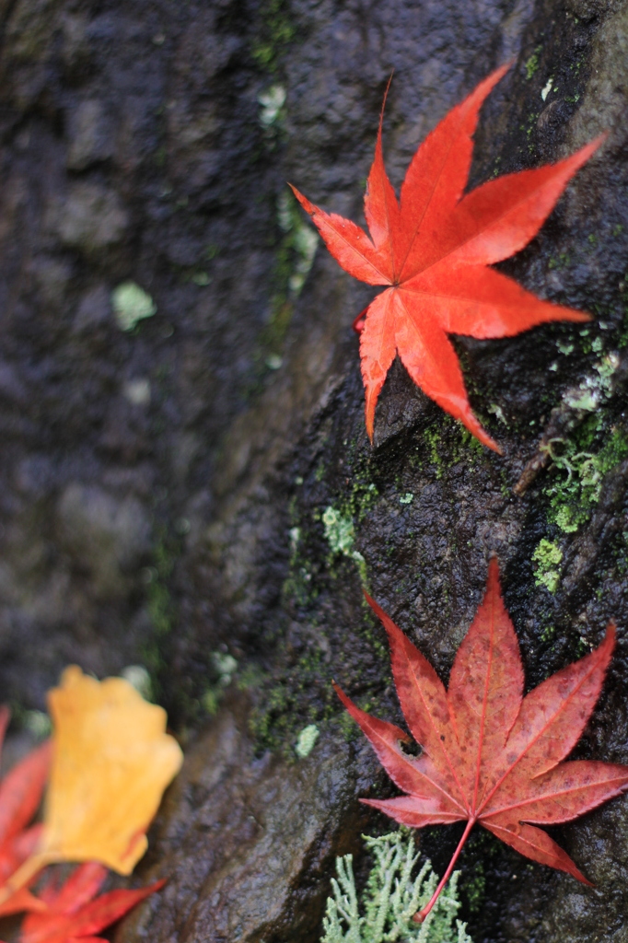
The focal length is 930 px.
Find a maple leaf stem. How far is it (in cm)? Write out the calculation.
Pixel: (445, 876)
Edge pixels: (419, 922), (474, 819)
Size in the image = √((474 - 419)² + (922 - 819)²) = 117 px
Real size ≈ 2.2 cm
Distance = focal length · real size / size in the image = 930 · 2.2 / 117 = 17.5 cm
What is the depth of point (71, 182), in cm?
23.2
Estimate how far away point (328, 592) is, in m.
0.200
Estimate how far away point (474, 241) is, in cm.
16.0
